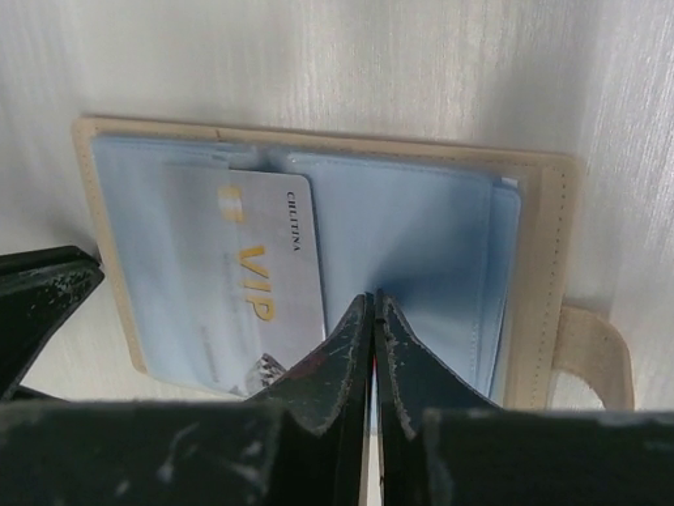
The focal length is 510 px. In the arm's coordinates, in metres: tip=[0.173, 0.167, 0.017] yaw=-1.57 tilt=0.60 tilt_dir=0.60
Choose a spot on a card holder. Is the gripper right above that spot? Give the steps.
Card holder: at (542, 181)
Where the gripper would land: (384, 292)
Error right in the image ≈ 0.042 m
Error up in the image ≈ 0.040 m
Image right, in the arm's axes = (cos(yaw), sin(yaw)) = (cos(-1.57), sin(-1.57)) = (0.001, -1.000)
Image up, in the arm's axes = (-sin(yaw), cos(yaw)) = (1.000, 0.001)
Move = error right · image right + error up · image up = 0.042 · (0.001, -1.000) + 0.040 · (1.000, 0.001) = (0.040, -0.042) m
New position = tip + move = (0.173, 0.167) + (0.040, -0.042) = (0.213, 0.125) m
Length of the move = √(0.040² + (-0.042)²) = 0.058 m
Lined up (within 0.02 m)? 0.058 ≥ 0.02, so no
